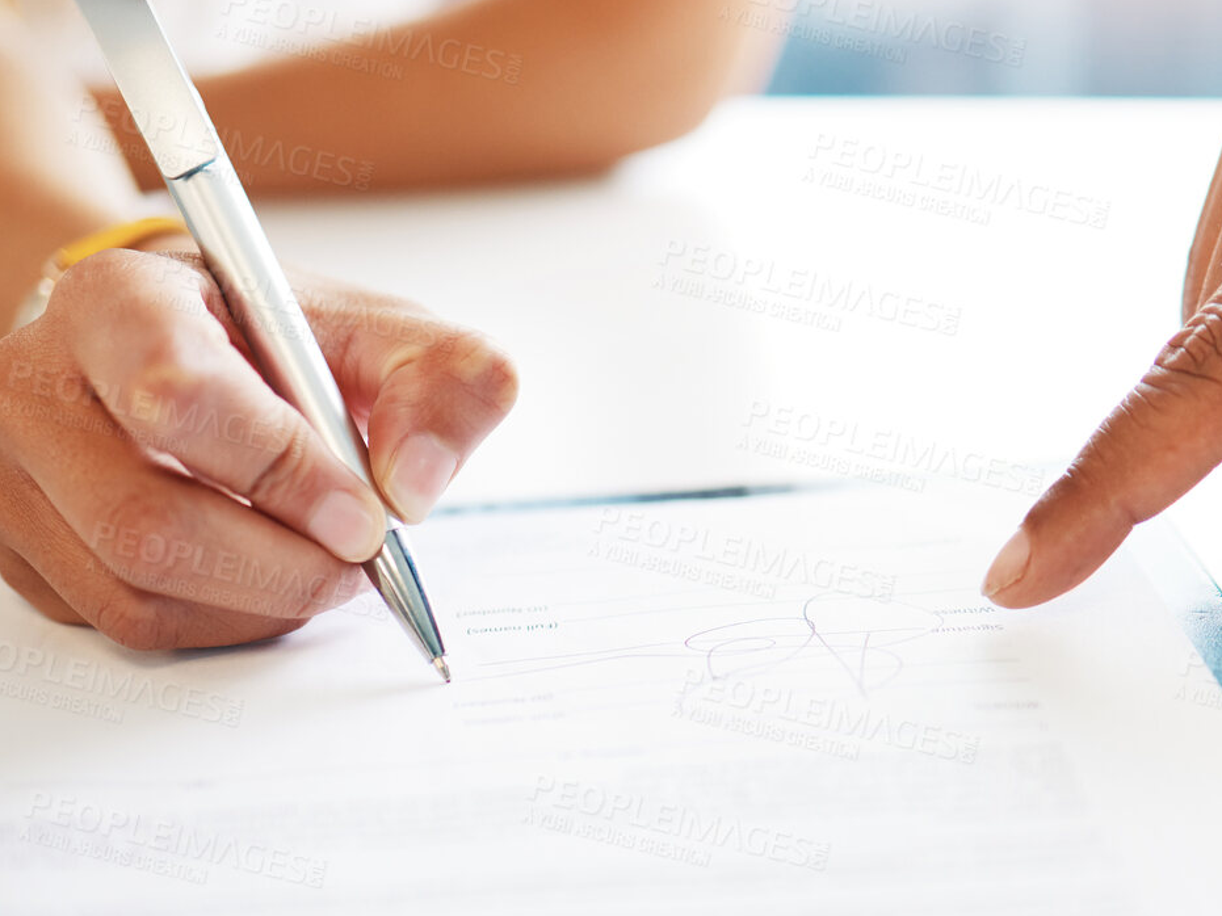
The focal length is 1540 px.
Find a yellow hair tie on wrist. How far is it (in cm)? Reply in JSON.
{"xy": [87, 251], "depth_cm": 32.3}
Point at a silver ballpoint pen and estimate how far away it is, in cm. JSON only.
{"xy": [235, 244], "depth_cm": 24.2}
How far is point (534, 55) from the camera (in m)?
0.47
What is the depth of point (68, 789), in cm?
22.4
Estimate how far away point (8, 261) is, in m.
0.35
